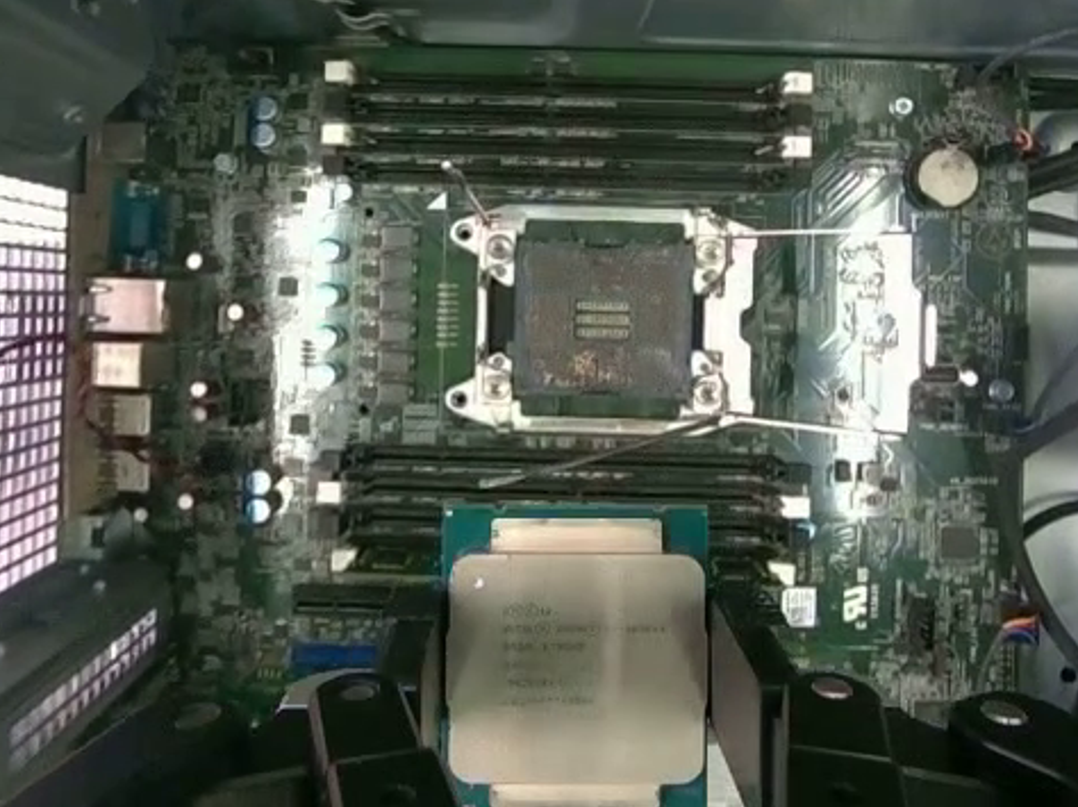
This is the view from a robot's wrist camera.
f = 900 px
I need the actual distance from the open socket at (x=599, y=319) to the cpu at (x=576, y=642), not the on-screen one. Reply in plain English.
Answer: Straight line: 0.164 meters.
0.13 meters of clearance, enough for the open socket?
Answer: yes
If I'm looking through this camera, how far away is the cpu? Reply in plain English.
Answer: It's 0.144 meters away.
